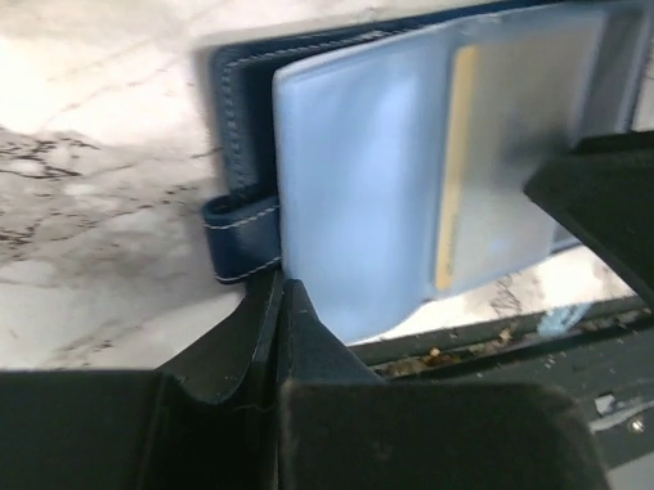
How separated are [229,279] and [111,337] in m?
0.039

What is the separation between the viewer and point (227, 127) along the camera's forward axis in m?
0.127

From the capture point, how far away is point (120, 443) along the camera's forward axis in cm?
3.2

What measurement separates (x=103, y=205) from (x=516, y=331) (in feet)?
0.709

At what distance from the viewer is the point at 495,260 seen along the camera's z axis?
0.193m

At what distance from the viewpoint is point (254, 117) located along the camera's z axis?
0.422 ft

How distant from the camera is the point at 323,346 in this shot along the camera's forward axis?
93 millimetres

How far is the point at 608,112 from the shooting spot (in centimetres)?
18.2

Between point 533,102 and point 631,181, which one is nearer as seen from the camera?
point 631,181

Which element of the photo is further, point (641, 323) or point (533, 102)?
point (641, 323)

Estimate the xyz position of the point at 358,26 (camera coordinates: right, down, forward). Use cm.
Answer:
(0.8, -5.9, 13.3)

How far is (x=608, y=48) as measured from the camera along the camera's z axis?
0.169 meters

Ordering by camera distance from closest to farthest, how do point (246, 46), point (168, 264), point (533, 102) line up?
point (246, 46), point (168, 264), point (533, 102)

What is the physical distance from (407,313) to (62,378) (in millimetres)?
163

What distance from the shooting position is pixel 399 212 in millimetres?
162

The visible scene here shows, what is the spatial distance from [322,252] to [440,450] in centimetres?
12.3

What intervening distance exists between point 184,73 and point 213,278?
0.199 feet

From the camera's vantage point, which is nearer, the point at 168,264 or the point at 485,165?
the point at 168,264

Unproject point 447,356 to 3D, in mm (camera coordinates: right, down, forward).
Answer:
(57, 53, 244)

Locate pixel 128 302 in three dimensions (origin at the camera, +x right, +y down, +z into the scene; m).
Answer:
(-0.057, 0.017, 0.142)

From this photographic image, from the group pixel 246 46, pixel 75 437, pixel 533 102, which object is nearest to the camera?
pixel 75 437

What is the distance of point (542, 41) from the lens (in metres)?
0.157

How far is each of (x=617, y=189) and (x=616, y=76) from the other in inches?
2.48
